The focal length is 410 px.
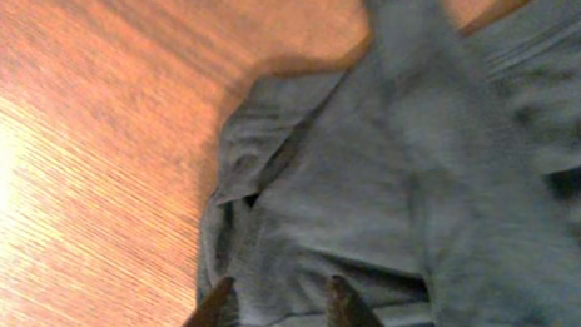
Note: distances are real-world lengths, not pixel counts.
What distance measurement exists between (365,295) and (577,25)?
0.608 ft

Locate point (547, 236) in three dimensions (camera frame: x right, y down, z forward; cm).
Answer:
(13.4, 3.8, 21.2)

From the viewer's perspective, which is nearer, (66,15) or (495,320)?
(66,15)

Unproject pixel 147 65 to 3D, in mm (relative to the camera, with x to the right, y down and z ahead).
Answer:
(-70, -48, 197)

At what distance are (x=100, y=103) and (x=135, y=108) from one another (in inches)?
0.67

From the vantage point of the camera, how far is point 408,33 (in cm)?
21.0

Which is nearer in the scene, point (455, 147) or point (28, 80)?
point (28, 80)

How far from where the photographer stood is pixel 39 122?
196 millimetres

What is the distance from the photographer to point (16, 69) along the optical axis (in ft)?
0.626

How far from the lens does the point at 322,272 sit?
213 mm

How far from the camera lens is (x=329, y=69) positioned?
20.8 centimetres

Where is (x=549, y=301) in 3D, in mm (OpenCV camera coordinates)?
(137, 73, 217)

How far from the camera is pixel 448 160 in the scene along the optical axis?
219 millimetres

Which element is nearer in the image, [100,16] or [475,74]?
[100,16]

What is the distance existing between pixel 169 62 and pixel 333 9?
0.086m

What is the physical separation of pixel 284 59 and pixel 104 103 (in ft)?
0.301

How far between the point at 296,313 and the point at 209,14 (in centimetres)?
15.7

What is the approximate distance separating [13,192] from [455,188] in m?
0.226

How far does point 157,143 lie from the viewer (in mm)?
203

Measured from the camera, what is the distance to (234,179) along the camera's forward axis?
20.4 cm

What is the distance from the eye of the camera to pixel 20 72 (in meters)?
0.191
